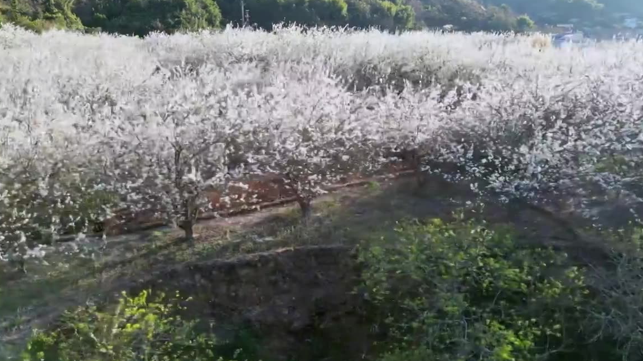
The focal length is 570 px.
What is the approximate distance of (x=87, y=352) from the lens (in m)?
4.71

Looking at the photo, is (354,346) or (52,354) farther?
(354,346)

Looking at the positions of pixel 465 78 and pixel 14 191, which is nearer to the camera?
pixel 14 191

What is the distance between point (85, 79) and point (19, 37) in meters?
6.13

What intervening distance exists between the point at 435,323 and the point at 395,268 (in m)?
0.94

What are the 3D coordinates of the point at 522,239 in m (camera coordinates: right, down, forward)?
(2.46, 0.72, 6.93)

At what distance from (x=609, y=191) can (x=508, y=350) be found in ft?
12.6

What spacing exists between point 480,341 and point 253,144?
352 centimetres

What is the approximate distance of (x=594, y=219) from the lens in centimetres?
724

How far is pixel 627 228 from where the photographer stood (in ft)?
22.7

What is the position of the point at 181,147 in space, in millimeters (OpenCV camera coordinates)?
(-1534, -357, 6175)

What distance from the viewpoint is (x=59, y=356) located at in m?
4.80

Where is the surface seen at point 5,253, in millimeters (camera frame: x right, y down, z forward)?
(-3313, 764, 5879)

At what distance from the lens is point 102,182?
245 inches

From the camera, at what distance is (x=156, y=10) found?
22740mm

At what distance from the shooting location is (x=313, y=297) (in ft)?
20.9

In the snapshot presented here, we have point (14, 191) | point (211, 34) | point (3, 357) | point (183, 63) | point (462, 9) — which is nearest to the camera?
point (3, 357)

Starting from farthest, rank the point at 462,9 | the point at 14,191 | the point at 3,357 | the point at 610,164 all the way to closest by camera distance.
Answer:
the point at 462,9 → the point at 610,164 → the point at 14,191 → the point at 3,357

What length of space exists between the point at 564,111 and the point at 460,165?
158cm

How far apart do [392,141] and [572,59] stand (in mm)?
4210

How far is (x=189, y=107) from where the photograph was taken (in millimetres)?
6223

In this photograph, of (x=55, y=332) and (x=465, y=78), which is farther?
(x=465, y=78)

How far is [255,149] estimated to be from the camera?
271 inches
